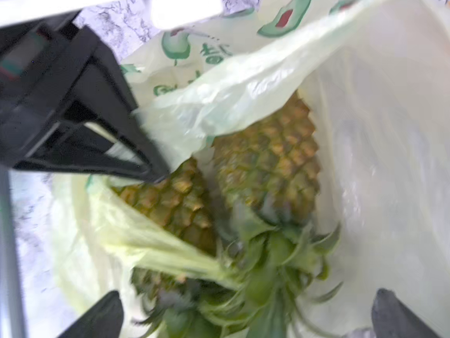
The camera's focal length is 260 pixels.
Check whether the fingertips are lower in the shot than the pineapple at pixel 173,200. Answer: Yes
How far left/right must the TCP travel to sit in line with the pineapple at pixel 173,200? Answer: Left by 6.0 centimeters
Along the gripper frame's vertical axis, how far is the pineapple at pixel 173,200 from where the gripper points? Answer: Down by 2.9 centimeters
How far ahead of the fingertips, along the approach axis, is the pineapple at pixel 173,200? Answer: ~10.4 centimeters
